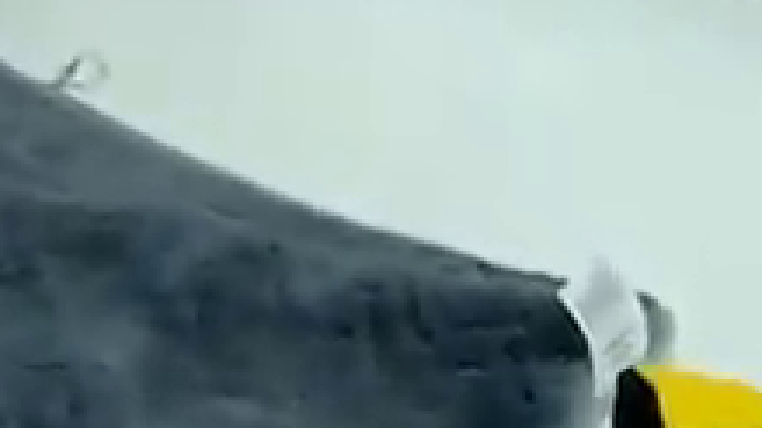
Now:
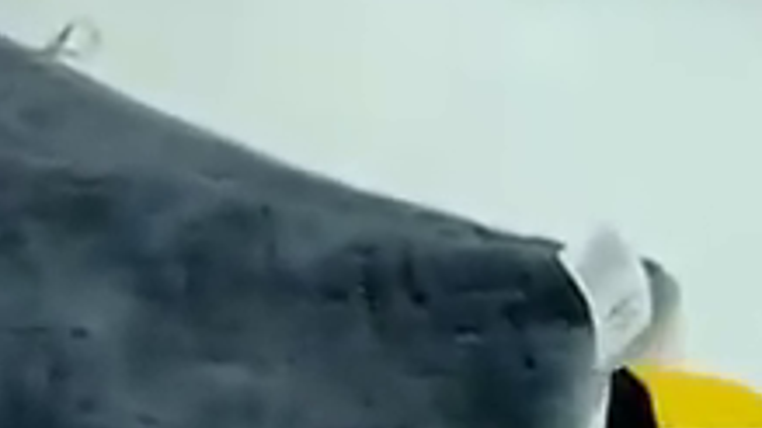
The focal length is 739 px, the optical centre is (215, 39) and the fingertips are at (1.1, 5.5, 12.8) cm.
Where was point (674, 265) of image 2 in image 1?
[670, 299]
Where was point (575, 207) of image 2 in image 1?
[572, 234]
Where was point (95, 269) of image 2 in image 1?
[111, 304]
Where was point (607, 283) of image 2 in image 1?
[604, 318]
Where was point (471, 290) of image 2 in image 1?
[474, 326]
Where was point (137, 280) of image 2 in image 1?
[151, 314]
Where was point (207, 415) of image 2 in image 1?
out of view
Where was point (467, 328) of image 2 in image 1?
[470, 363]
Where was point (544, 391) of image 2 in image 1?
[544, 422]
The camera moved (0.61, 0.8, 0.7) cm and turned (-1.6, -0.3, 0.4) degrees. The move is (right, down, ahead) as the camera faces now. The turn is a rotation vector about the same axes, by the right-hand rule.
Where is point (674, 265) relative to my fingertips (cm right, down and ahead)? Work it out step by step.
In image 1: (670, 299)
Lens distortion: too large to triangulate
Depth by eye ≈ 26.6 cm
Right of the camera ≈ 20.0 cm
Down from the camera ≈ 9.9 cm
From the fingertips = (right, down, depth) - fingertips = (20.0, 9.9, 26.6) - (1.1, 5.5, 12.8) = (18.9, 4.4, 13.8) cm
Between the fingers? no
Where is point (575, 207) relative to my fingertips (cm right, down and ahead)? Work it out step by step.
In image 1: (572, 234)
Lens distortion: too large to triangulate
Depth by eye ≈ 31.5 cm
Right of the camera ≈ 17.1 cm
Down from the camera ≈ 8.0 cm
From the fingertips = (right, down, depth) - fingertips = (17.1, 8.0, 31.5) - (1.1, 5.5, 12.8) = (16.0, 2.5, 18.7) cm
Between the fingers? no
